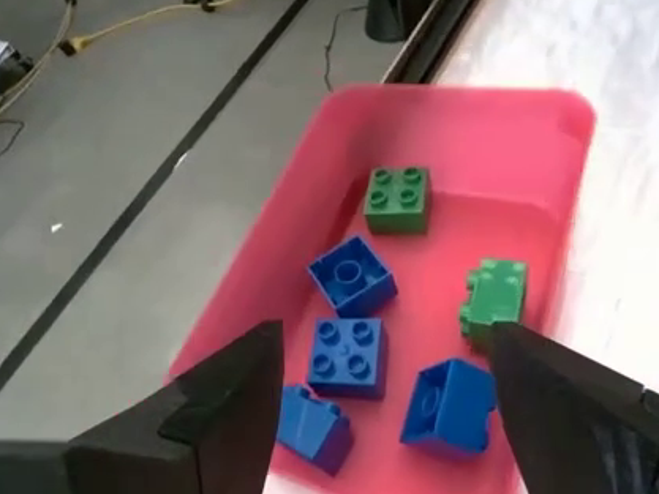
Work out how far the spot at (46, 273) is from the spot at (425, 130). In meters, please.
Around 1.7 meters
